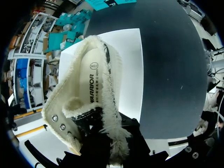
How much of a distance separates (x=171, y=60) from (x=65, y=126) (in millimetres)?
349

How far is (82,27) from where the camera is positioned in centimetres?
116.0

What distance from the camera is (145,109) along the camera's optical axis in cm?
26.0

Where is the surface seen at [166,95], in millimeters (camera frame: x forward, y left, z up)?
(227, -202, -37)

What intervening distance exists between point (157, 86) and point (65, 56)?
381 mm

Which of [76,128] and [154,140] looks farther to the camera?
[154,140]

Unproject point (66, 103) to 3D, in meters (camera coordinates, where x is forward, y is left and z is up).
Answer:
(0.079, 0.060, -0.023)

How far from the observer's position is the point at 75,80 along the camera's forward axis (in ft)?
0.313

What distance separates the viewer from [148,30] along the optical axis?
8.88 inches

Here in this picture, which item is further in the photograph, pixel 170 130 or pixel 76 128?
pixel 170 130

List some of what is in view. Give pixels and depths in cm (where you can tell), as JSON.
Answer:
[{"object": "pale insole", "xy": [91, 78], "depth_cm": 9.8}, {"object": "white block", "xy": [131, 70]}]

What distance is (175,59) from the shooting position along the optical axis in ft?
0.659

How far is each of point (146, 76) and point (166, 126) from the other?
243mm

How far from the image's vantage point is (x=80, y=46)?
0.092 metres

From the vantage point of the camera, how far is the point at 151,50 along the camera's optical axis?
0.773ft

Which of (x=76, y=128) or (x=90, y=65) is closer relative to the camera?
(x=76, y=128)

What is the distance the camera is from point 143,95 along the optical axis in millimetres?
261

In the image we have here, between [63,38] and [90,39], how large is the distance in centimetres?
155.3
